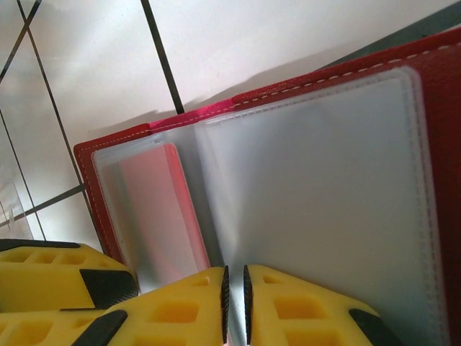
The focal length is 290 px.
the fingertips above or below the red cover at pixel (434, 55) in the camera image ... below
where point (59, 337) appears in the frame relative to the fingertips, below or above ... below
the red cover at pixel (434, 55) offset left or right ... right 3.5 cm
